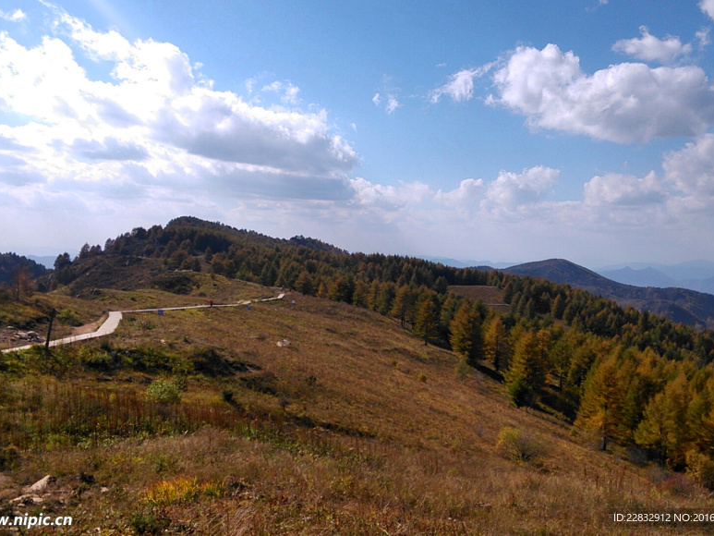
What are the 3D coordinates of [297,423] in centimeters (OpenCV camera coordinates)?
(-274, 721, 1780)

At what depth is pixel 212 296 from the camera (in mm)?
72369

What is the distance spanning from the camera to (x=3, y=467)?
26.3 ft

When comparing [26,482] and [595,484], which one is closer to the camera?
[26,482]

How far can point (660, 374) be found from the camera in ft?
167

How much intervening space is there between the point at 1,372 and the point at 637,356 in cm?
7870

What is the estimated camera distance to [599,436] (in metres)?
43.7

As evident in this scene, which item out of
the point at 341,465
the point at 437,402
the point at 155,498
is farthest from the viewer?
the point at 437,402

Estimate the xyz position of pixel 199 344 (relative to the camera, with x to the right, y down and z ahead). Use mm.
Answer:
(-11078, 5426, 27083)

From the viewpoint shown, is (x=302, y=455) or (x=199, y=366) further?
(x=199, y=366)

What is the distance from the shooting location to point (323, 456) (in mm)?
12243

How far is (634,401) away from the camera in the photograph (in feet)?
140

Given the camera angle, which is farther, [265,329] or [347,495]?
[265,329]

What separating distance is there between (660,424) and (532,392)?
15582 mm

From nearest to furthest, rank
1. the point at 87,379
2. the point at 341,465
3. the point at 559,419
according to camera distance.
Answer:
1. the point at 341,465
2. the point at 87,379
3. the point at 559,419

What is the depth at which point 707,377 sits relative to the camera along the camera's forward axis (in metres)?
55.7

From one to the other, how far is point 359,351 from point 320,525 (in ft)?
133

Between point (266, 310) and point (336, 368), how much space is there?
27.6 m

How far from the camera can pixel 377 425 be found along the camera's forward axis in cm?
2071

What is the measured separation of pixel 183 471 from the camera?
337 inches

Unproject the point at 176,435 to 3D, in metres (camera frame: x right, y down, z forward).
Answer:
(-5.48, 5.11, 11.65)

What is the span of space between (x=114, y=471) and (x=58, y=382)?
36.2ft

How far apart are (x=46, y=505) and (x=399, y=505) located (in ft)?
21.2
